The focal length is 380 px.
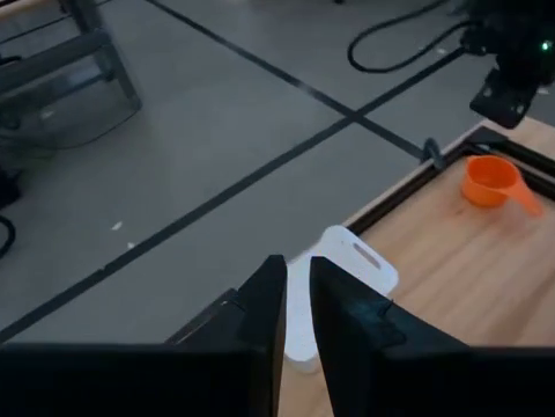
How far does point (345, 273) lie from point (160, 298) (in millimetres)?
1677

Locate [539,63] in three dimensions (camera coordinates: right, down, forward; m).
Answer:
(0.286, -0.159, 0.413)

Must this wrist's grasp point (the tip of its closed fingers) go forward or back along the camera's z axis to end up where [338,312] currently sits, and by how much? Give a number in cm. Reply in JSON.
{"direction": "back", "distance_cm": 3.1}

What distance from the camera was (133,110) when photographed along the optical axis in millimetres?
2680

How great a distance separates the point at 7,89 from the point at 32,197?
643 millimetres

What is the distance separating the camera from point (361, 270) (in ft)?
1.858

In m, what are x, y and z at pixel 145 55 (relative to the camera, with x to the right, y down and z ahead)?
(-1.163, -1.344, 3.253)

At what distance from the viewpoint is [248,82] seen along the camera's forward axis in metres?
2.729

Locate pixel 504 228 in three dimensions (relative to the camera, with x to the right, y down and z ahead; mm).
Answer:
(392, 35, 651)

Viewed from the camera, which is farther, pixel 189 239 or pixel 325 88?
pixel 325 88

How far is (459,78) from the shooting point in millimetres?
2473

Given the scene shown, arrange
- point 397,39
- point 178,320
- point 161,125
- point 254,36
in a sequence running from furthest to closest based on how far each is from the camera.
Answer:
point 254,36, point 397,39, point 161,125, point 178,320

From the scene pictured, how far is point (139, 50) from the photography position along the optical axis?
3316mm

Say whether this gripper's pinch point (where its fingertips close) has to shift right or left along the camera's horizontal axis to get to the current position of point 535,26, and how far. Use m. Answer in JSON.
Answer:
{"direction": "right", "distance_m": 0.265}

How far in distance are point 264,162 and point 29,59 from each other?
59.99 inches

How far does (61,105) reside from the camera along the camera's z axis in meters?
2.832

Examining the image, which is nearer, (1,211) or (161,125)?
(1,211)

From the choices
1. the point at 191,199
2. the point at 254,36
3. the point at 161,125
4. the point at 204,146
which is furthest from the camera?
the point at 254,36

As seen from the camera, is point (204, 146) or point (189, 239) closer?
point (189, 239)

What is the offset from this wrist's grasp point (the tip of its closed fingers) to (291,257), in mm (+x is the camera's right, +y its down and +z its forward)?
(57, 202, 1582)

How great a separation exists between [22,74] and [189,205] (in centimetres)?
130.3

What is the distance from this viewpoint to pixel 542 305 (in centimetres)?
55.5

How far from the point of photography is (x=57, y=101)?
9.459 ft

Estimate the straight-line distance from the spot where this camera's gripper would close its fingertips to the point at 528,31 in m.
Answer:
0.446

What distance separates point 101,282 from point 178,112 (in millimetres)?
1326

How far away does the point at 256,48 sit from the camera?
3.091 m

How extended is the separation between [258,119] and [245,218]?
82.1 centimetres
